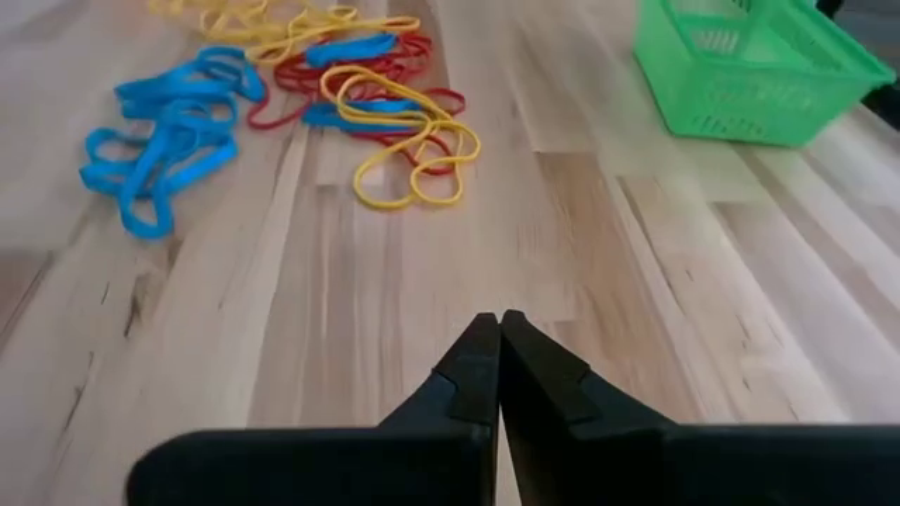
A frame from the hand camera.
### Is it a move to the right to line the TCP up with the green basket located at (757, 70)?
yep

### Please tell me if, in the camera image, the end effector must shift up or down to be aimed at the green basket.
up

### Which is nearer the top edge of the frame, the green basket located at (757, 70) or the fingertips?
the green basket located at (757, 70)

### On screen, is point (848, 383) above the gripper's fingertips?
nope

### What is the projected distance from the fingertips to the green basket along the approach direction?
6.9in

